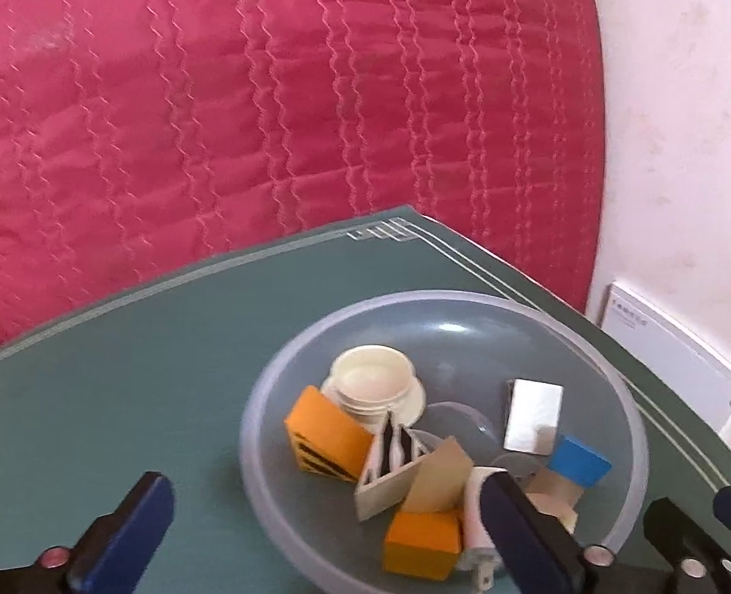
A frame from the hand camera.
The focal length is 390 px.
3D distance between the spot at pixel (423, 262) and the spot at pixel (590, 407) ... 24.0 centimetres
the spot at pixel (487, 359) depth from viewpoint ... 26.5 centimetres
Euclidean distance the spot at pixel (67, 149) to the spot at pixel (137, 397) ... 31.8 centimetres
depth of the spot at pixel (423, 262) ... 40.7 centimetres
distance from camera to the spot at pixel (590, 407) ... 20.3 centimetres
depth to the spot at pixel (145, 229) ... 41.3 centimetres
